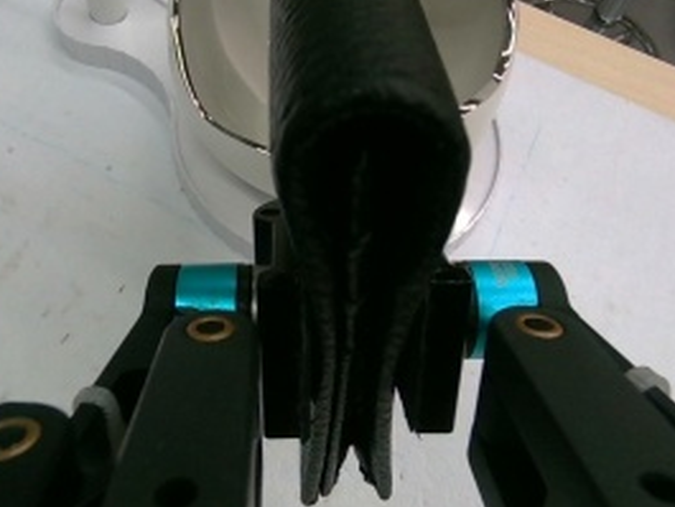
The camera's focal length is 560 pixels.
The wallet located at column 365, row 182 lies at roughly 6 cm from the camera.
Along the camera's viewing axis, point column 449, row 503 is 22 cm out.
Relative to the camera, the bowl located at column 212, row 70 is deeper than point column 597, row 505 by 17 cm.
